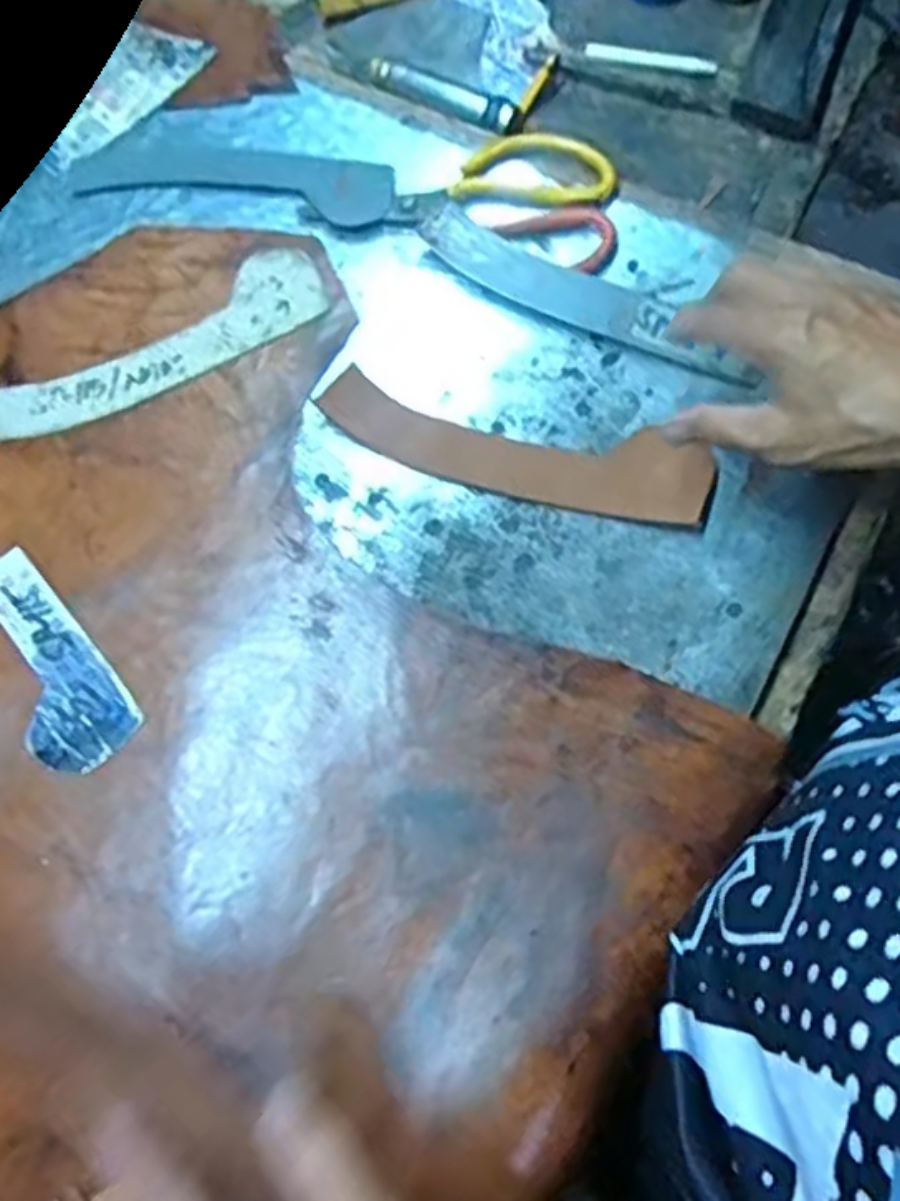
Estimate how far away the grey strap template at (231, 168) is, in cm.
58.3
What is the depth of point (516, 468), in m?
0.513
